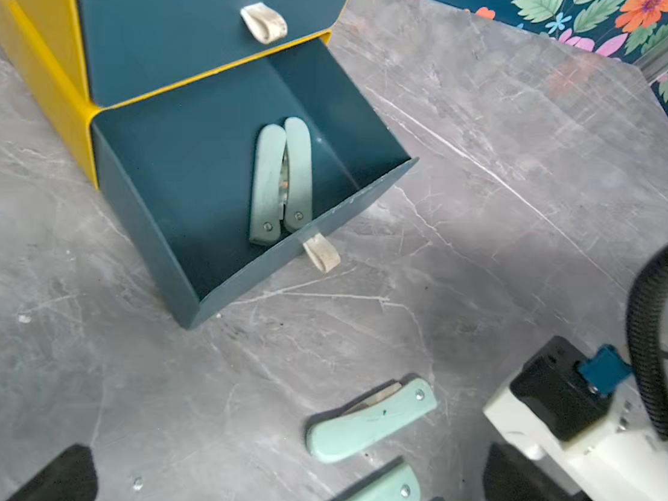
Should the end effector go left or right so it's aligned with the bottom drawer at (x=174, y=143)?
Left

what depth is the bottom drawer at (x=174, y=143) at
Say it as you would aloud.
Twelve inches

